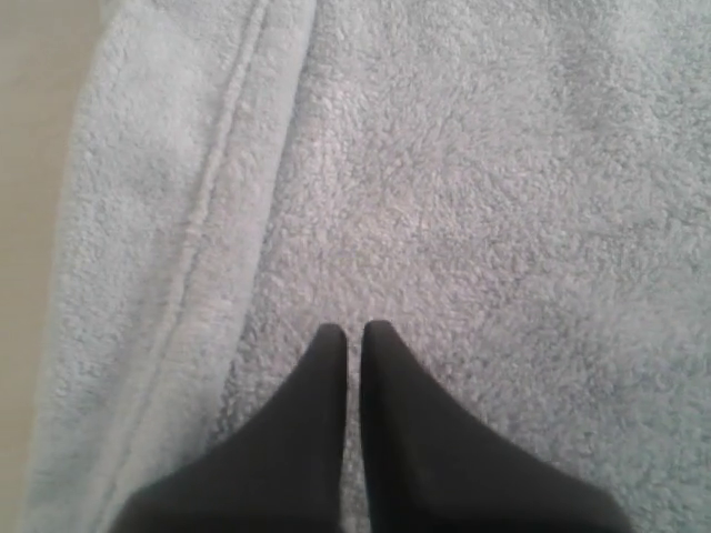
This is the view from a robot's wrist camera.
**Question:** How far away does the spot at (44, 448) sit from the point where this was shot? Roughly is fine. Answer in a sentence.
**Answer:** The estimated depth of the spot at (44, 448) from the camera is 141 mm.

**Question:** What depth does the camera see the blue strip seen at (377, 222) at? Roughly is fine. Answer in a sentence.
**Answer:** I don't see any blue strip in this image.

**Question:** Give a pixel on a stitched hem strip, and its distance along the optical axis in mm.
**Answer:** (166, 221), 169 mm

